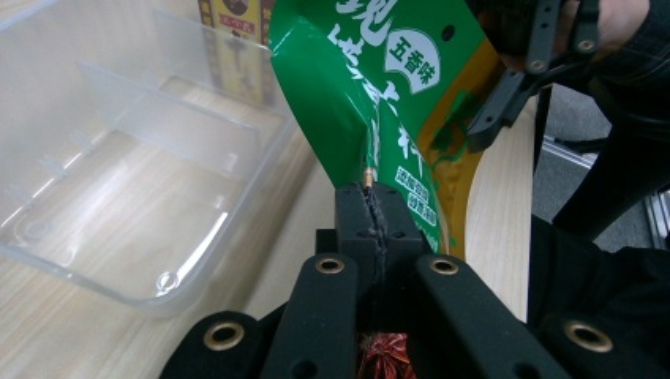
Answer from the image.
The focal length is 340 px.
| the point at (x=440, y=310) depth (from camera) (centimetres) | 6.1 |
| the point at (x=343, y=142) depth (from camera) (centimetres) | 14.0 |
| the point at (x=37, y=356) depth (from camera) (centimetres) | 17.4 |
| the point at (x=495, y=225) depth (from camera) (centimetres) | 27.4 |
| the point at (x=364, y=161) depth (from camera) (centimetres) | 13.1 |
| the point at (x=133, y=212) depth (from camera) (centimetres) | 22.6 |
